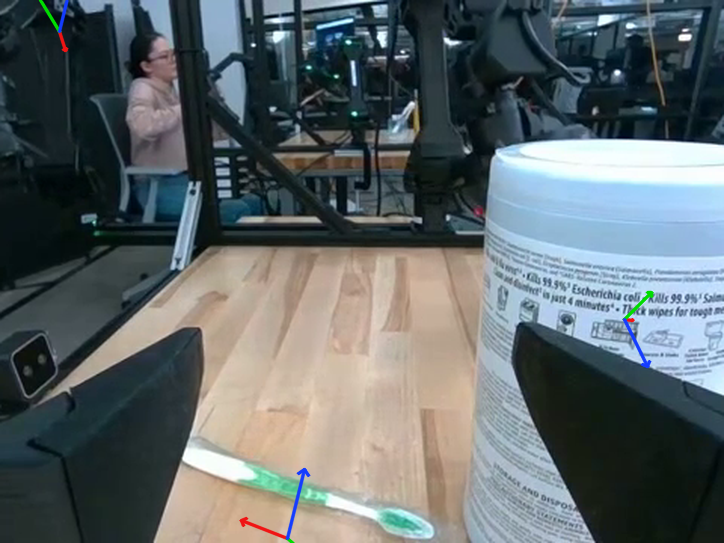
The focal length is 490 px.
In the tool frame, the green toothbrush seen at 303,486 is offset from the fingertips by 2.3 centimeters to the left, 18.5 centimeters down and 14.9 centimeters forward.
